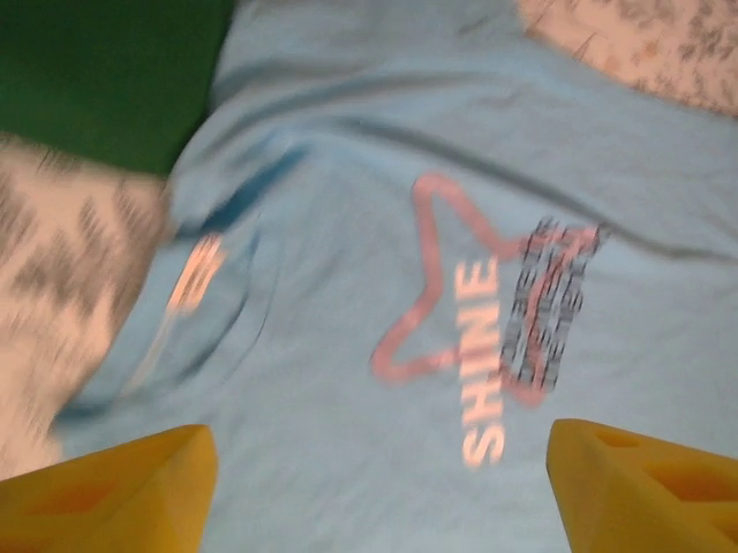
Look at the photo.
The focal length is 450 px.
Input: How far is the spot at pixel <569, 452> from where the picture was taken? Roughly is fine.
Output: 84 mm.
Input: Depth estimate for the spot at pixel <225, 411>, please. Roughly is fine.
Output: 254 mm.
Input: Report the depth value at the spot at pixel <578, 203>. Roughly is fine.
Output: 323 mm.
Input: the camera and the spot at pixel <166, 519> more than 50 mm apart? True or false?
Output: True.
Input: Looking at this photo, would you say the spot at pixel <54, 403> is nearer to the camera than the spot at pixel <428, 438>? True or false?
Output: True.
